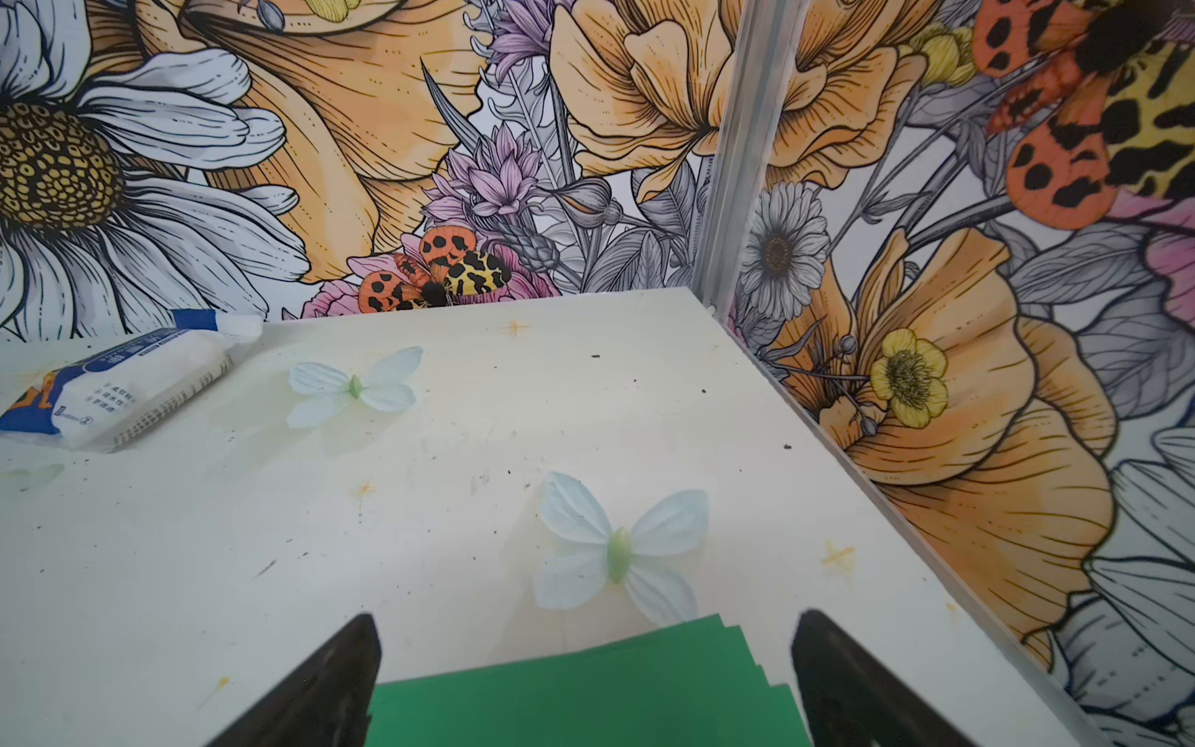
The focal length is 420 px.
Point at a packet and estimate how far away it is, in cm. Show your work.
Pixel: (97, 403)
Opposite edges: (115, 346), (153, 423)
Size in pixels = √((153 − 115)² + (423 − 346)²) = 86 px
True size ≈ 5.8 cm
Distance = focal length × true size / size in pixels = 420 × 5.8 / 86 = 28.3 cm
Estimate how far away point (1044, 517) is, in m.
0.229
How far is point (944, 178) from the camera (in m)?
0.254
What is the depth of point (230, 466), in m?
0.271
